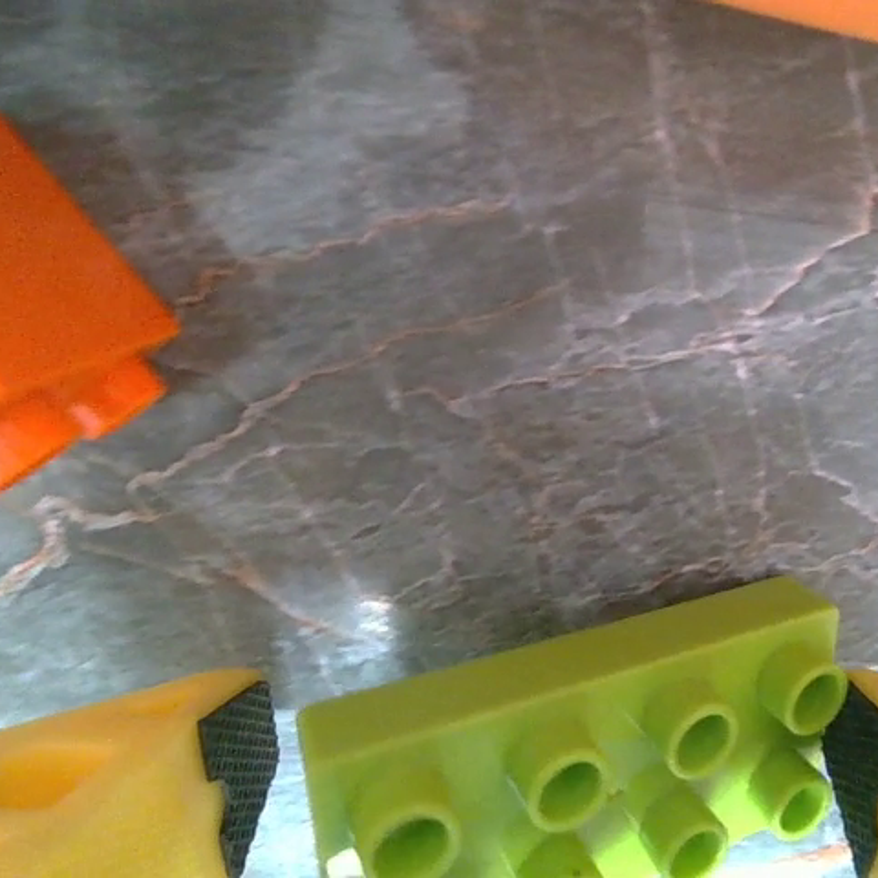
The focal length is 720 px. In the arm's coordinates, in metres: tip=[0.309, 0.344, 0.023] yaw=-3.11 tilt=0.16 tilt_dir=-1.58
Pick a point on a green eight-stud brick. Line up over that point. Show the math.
Green eight-stud brick: pixel (626, 749)
Spot straight below the gripper: (549, 701)
Offset right in the image: about 0.009 m
Offset up in the image: about 0.002 m
Image right, in the arm's axes = (cos(yaw), sin(yaw)) = (cos(-3.11), sin(-3.11)) = (-1.000, -0.032)
Image up, in the arm's axes = (-sin(yaw), cos(yaw)) = (0.032, -1.000)
Move = offset right * image right + offset up * image up = 0.009 * (-1.000, -0.032) + 0.002 * (0.032, -1.000) = (-0.009, -0.002) m
New position = tip + move = (0.309, 0.344) + (-0.009, -0.002) = (0.300, 0.342) m
Length of the move = sqrt((-0.009)^2 + (-0.002)^2) = 0.009 m
Lined up to begin with (within 0.02 m)? 0.009 < 0.02, so yes
